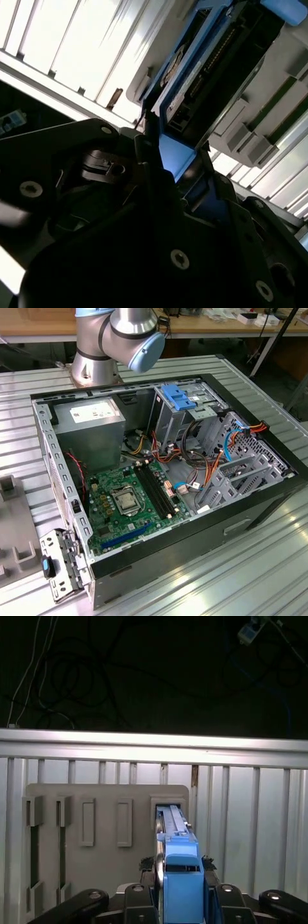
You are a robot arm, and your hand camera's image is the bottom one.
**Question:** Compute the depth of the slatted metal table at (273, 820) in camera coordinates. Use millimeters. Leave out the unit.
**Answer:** 326

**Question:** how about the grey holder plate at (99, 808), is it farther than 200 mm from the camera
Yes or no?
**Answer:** yes

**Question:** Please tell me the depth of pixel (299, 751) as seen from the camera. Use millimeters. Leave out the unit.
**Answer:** 325

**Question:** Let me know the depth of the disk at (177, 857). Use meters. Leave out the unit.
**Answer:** 0.132

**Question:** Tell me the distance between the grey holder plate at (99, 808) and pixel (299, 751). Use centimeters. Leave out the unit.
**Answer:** 26.7

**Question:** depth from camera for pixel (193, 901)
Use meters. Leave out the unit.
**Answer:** 0.125

